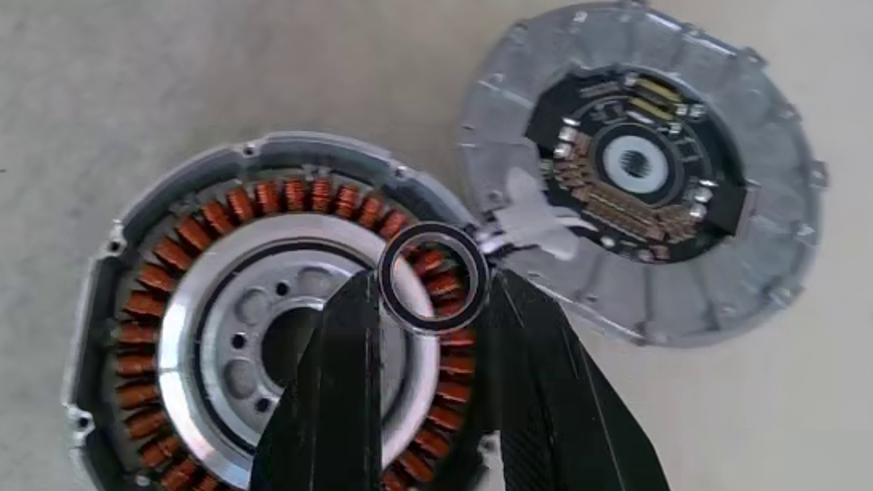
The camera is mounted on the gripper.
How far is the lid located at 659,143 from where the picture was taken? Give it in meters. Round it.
0.16 meters.

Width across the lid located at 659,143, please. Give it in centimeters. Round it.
9 centimeters.

